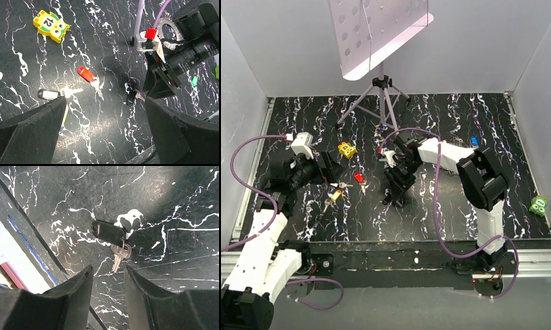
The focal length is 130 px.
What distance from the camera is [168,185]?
0.099 metres

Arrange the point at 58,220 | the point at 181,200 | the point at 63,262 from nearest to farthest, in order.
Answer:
1. the point at 181,200
2. the point at 58,220
3. the point at 63,262

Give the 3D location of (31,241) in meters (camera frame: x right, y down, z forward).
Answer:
(-0.180, -0.017, 0.308)

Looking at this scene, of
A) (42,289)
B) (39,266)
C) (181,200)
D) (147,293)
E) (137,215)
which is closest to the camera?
(147,293)

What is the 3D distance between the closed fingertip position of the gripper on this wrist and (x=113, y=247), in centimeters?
2.6

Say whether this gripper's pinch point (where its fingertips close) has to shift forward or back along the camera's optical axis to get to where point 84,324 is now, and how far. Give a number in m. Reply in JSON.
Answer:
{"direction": "back", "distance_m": 0.051}

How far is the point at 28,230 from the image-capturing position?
28.9 centimetres

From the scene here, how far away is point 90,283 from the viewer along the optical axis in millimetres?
126

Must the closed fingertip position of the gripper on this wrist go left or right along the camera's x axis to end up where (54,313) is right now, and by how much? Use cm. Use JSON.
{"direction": "left", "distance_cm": 2.1}

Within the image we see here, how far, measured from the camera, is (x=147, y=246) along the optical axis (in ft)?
0.446

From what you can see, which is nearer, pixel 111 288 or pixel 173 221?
pixel 173 221

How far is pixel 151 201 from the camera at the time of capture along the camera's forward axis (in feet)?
0.368

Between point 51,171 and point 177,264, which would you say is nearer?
point 177,264

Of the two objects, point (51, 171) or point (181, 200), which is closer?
point (181, 200)

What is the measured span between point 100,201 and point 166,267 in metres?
0.097

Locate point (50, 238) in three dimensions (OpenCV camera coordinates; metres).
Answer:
(-0.108, -0.021, 0.241)

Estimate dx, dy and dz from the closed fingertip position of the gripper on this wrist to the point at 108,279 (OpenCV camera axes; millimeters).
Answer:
(0, 26, 53)

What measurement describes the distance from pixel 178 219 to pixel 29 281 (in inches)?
21.60

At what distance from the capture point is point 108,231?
0.149 m

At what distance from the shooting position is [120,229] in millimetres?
140

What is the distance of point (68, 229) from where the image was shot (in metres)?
0.198

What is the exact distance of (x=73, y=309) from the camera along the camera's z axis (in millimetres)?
70

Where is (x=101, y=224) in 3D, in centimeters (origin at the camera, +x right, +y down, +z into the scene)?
(-0.9, -2.8, 15.2)

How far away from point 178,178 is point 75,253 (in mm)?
174

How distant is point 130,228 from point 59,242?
0.144 metres

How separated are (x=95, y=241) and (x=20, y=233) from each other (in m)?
0.242

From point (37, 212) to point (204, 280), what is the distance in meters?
0.247
